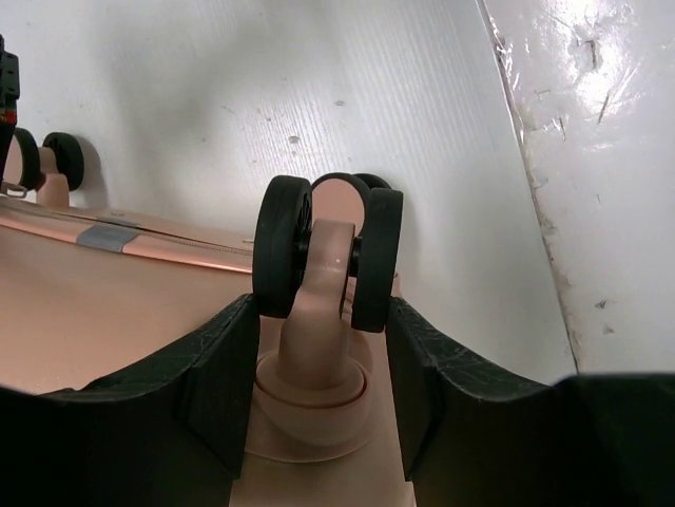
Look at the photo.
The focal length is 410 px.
[request] Determine whether pixel (x=438, y=15) is positioned at a distance of less than 13 cm from the camera. (Y/N)
[reply] N.
[request] How much distance separates the camera from pixel (x=197, y=417)?
[reply] 8.1 cm.
[request] Let me check the distance from pixel (x=62, y=121) to pixel (x=618, y=450).
[reply] 47.6 cm.
[request] What's the camera depth reading for pixel (x=618, y=450)?
[reply] 3.0 cm.
